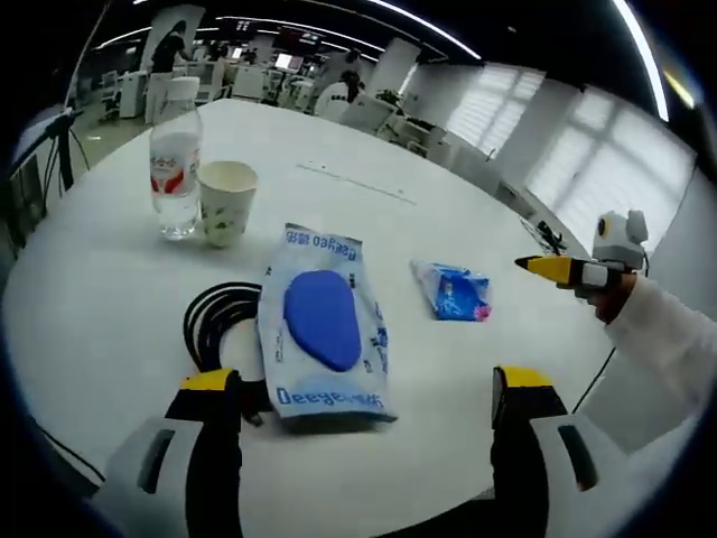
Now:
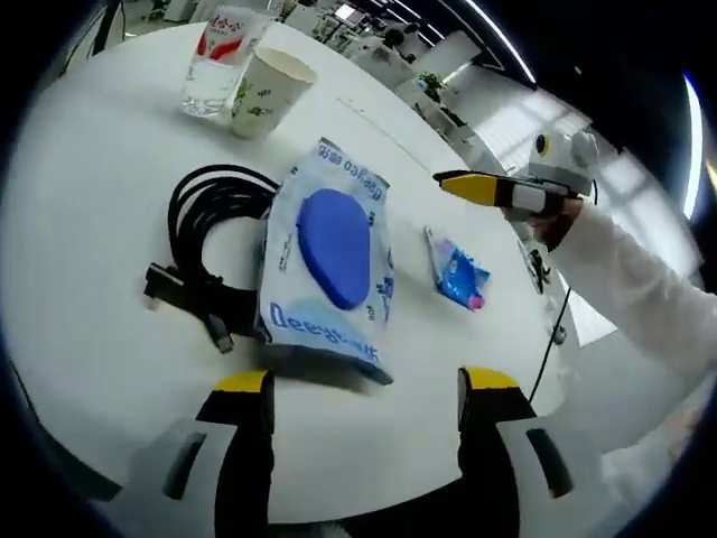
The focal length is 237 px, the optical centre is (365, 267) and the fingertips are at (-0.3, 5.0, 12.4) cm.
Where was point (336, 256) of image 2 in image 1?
[325, 329]
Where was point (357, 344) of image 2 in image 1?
[358, 397]
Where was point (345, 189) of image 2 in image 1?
[319, 265]
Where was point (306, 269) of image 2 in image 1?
[301, 351]
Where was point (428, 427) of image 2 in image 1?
[443, 452]
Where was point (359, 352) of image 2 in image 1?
[359, 404]
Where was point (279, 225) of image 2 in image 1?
[268, 326]
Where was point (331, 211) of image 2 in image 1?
[311, 292]
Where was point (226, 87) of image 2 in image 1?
[191, 208]
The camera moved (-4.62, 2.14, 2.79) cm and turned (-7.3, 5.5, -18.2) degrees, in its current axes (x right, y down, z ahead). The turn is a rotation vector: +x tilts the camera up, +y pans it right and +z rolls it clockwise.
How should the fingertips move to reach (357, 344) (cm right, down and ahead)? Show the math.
Same point in image 1: (358, 397)
Lens distortion: too large to triangulate
Estimated depth ≈ 14.4 cm
Right of the camera ≈ -0.5 cm
Down from the camera ≈ 4.9 cm
From the fingertips = (right, down, depth) - fingertips = (-0.5, 4.9, 14.4) - (-0.3, 5.0, 12.4) = (-0.2, -0.1, 2.0) cm
Between the fingers? no
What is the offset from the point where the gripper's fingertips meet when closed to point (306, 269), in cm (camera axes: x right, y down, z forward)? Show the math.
Same point in image 1: (301, 351)
Lens distortion: too large to triangulate
Estimated depth ≈ 15.3 cm
Right of the camera = (x - centre x) · depth / focal length = (306 - 365) · 15.3 / 237 = -3.8 cm
Down from the camera = (y - centre y) · depth / focal length = (269 - 267) · 15.3 / 237 = 0.1 cm
From the fingertips = (right, down, depth) - fingertips = (-3.8, 0.1, 15.3) - (-0.3, 5.0, 12.4) = (-3.5, -4.9, 2.9) cm
Between the fingers? no
